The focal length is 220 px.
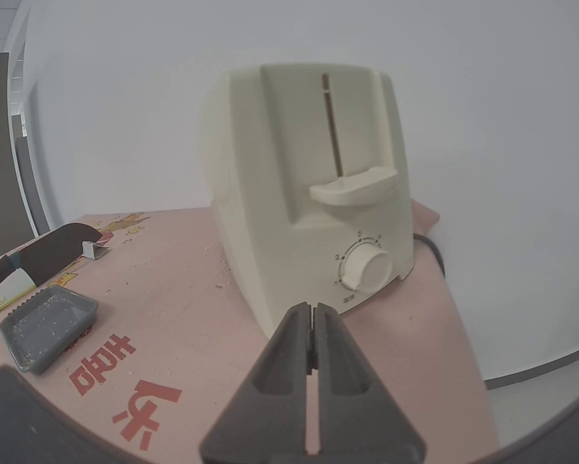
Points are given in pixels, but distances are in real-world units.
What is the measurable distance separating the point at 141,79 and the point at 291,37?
1.347 ft

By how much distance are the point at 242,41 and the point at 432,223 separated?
0.50 m

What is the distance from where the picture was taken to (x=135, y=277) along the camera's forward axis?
0.26 meters

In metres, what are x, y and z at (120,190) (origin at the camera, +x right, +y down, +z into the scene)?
(-0.544, -0.113, 0.617)

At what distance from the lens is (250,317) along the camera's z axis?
0.562ft

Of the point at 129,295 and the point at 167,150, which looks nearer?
the point at 129,295

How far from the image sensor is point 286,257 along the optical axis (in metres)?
0.12

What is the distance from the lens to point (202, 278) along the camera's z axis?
0.769 ft

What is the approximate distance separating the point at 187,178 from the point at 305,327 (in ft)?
1.67

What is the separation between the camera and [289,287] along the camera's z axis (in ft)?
0.40

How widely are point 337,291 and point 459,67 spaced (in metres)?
0.39

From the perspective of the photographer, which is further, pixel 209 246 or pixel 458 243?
pixel 458 243

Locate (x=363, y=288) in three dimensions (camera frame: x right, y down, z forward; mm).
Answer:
(42, 34, 125)

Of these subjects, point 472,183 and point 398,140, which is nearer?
point 398,140

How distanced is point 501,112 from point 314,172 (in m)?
0.38

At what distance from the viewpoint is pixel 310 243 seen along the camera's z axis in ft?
0.38

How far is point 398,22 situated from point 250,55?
27.2cm

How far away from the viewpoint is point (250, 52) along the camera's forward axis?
0.33 m

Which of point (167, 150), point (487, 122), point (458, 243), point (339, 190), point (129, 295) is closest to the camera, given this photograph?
point (339, 190)

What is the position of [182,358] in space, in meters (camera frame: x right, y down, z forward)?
(-0.075, 0.090, 0.142)

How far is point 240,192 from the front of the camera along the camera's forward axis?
0.10 m

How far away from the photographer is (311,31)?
28.1 cm

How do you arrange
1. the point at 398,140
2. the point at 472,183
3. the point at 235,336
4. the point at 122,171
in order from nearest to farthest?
the point at 398,140 → the point at 235,336 → the point at 472,183 → the point at 122,171
